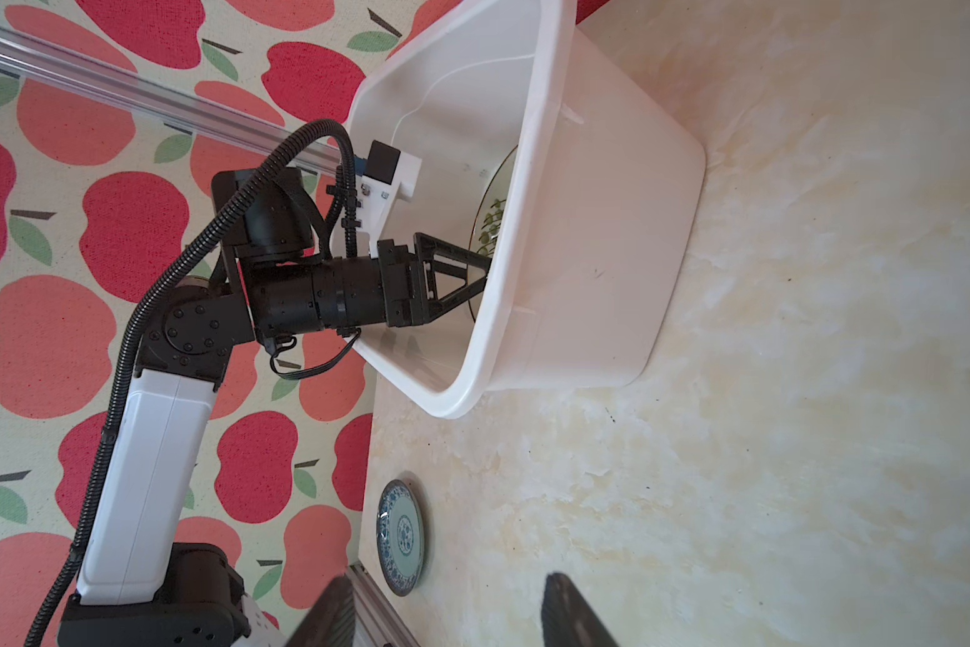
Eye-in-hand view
[INFO] vertical TCP jog to the white plastic bin at (500,79) in wrist frame: up 12.1 centimeters
[INFO] forward gap from the jaw tips along the approach axis to the white plastic bin at (500,79): 31.0 centimeters
[INFO] lateral gap from the jaws to the white plastic bin at (500,79): right 4.5 centimeters
